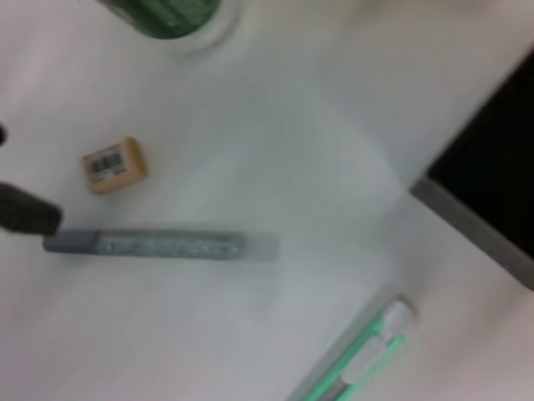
1. The length of the glue is what? Use a full sentence.
From one end to the other, the glue is roughly 4.5 in.
2. For the pen holder and the art knife, whose distance to the camera is larger? Use a full sentence.
Between the pen holder and the art knife, the one lying at greater depth is the art knife.
3. Could you tell me the width of the glue? Tell me briefly.
The width across the glue works out to 0.6 in.
